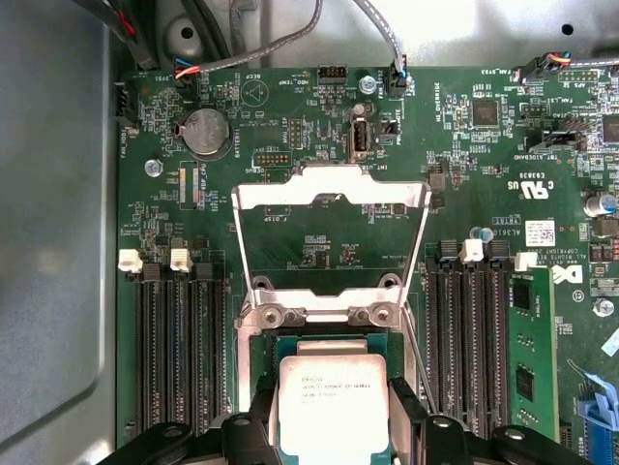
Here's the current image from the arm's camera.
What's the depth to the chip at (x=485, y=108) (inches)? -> Estimated at 6.6 in.
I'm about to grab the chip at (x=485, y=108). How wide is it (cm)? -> I'd put it at 1.1 cm.
